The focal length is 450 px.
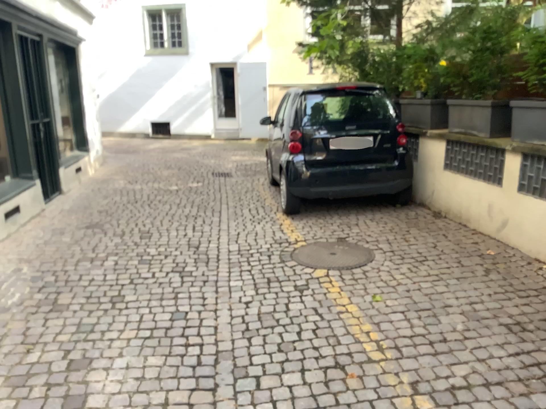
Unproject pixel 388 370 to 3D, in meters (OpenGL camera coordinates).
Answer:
(0.61, -0.84, -2.26)

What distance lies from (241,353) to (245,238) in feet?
6.55

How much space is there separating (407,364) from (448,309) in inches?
28.1

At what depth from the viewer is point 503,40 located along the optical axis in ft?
14.0

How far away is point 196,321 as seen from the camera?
9.24 ft

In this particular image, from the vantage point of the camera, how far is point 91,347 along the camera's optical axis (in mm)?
2502

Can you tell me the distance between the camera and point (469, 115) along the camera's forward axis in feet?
14.9

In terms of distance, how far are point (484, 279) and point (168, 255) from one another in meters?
2.55

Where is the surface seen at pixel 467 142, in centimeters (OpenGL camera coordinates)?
(201, 63, -452)

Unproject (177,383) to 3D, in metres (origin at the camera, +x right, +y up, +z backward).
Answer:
(-0.45, -0.89, -2.21)

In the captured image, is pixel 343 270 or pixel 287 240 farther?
pixel 287 240

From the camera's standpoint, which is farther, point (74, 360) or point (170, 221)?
point (170, 221)

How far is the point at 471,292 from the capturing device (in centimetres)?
307

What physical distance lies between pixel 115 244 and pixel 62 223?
3.51 feet

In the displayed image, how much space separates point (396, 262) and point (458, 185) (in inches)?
60.5

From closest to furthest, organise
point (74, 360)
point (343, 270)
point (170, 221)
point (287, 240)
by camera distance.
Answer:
point (74, 360), point (343, 270), point (287, 240), point (170, 221)

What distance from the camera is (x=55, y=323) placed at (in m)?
2.74

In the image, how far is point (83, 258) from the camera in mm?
3830

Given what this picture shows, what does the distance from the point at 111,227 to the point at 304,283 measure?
2.38 meters

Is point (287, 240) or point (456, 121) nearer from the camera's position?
point (287, 240)

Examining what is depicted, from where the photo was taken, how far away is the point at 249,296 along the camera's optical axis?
10.4 ft

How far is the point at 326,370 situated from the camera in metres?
2.29

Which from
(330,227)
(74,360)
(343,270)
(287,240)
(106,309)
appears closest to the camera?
(74,360)
